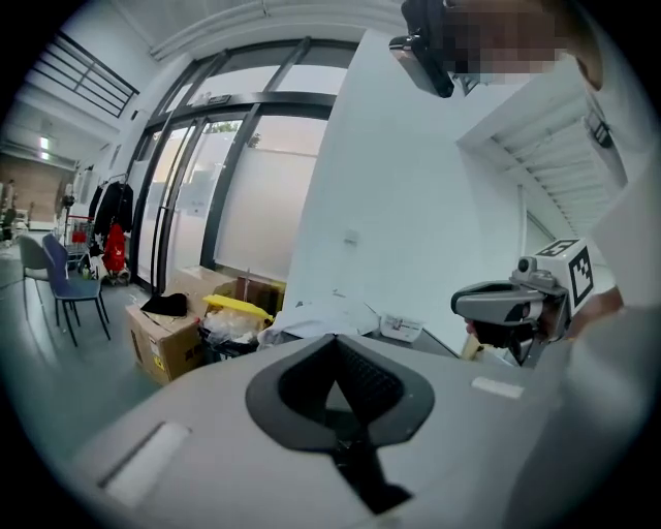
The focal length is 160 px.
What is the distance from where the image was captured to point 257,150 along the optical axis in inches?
51.94

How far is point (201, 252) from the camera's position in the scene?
1.306 metres

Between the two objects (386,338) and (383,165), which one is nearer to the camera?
(386,338)

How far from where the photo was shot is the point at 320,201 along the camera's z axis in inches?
40.88

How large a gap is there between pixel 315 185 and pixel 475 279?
1575mm

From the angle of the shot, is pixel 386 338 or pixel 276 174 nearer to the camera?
pixel 386 338

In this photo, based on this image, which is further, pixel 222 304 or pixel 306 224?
pixel 306 224

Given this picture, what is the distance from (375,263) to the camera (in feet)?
3.539

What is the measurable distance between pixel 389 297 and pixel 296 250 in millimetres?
742

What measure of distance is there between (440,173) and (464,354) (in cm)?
175.3

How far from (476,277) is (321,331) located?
1522mm

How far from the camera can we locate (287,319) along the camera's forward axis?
43.8cm

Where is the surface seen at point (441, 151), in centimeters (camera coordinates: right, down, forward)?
(95.9, -98.3, 103.9)

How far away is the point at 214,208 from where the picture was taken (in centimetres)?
128.1

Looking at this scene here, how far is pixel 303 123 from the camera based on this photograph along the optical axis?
132.7cm

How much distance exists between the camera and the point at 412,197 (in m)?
1.058

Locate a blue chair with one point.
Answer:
(72, 288)

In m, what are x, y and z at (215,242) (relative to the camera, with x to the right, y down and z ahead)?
(-1.164, -0.200, 1.328)
